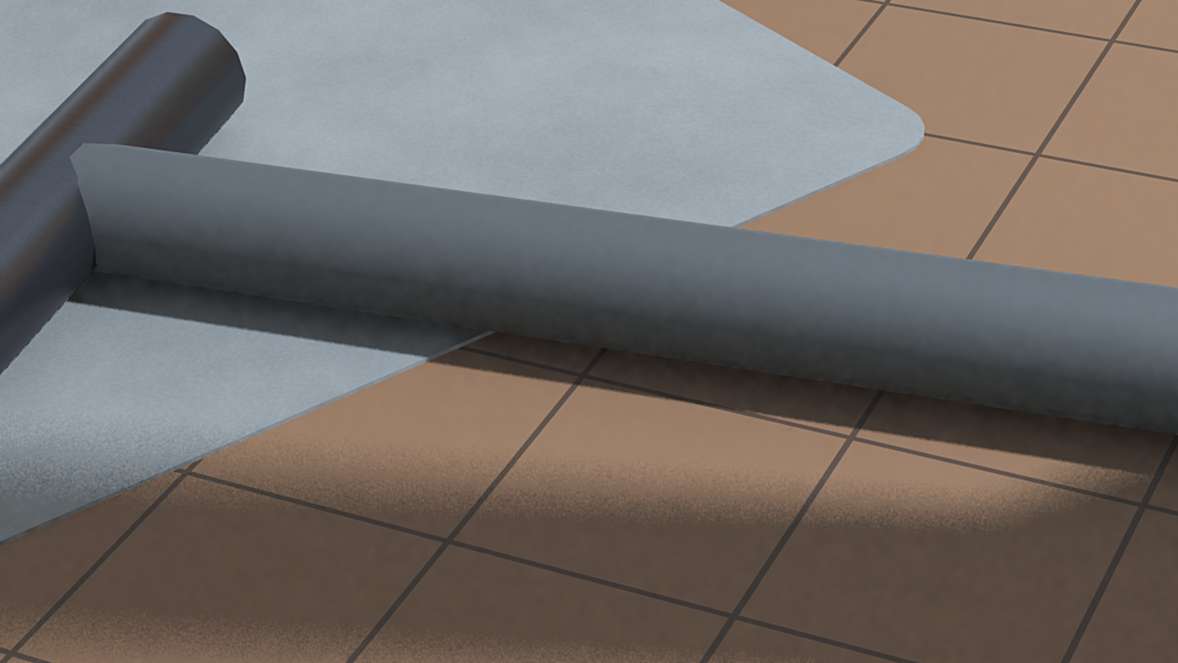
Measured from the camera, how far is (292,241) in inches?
19.73

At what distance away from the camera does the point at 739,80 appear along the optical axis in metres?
0.583

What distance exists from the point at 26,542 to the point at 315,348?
0.070m

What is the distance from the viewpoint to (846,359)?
0.473 m

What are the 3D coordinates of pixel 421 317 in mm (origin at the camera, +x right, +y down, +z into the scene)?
(-31, -3, 503)

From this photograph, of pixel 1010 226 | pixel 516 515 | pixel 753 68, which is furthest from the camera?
pixel 753 68

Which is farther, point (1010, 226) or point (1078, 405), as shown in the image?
point (1010, 226)

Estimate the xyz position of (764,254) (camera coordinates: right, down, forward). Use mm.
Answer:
(31, -14, 478)

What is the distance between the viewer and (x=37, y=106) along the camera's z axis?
590 mm

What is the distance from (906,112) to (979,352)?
0.115m

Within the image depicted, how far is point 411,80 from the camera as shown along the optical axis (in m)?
0.591

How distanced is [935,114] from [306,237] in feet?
0.472

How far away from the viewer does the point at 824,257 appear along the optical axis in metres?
0.475

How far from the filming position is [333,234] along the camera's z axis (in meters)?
0.499

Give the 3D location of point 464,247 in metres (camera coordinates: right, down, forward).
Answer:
(-0.023, -0.015, 0.491)

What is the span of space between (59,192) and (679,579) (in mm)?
148

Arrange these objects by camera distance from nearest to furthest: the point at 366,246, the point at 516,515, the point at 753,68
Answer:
the point at 516,515 → the point at 366,246 → the point at 753,68

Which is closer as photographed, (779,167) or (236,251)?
(236,251)

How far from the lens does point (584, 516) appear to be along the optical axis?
46.1 cm

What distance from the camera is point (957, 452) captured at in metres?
0.470

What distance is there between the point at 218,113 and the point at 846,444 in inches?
6.34

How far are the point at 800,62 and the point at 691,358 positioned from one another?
121 millimetres
